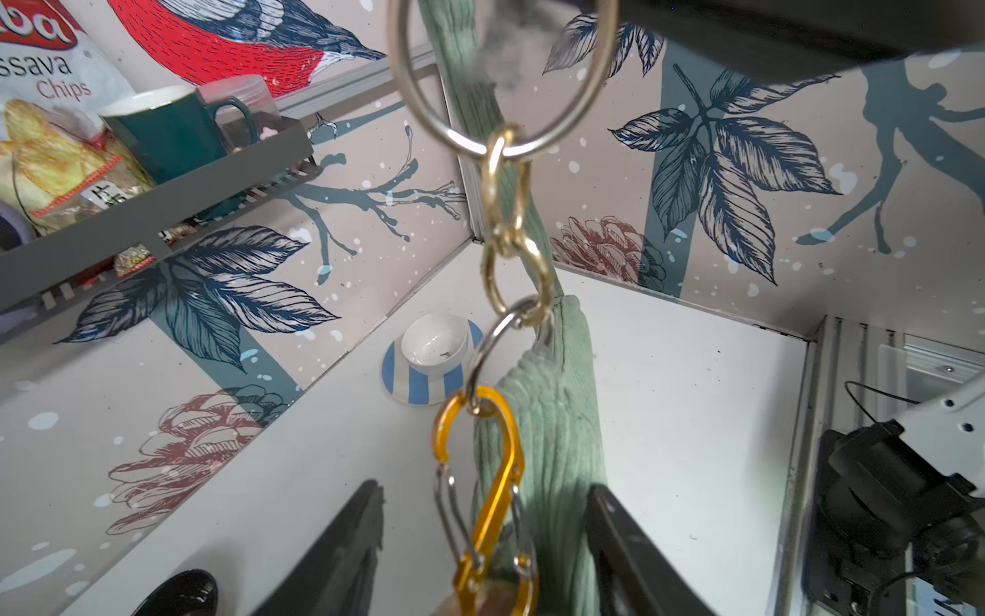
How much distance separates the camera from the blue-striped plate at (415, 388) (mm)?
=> roughly 616mm
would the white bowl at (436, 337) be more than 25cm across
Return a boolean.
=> false
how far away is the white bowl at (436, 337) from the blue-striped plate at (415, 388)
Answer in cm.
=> roughly 9.5cm
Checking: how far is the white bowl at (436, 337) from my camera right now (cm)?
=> roughly 65.1cm
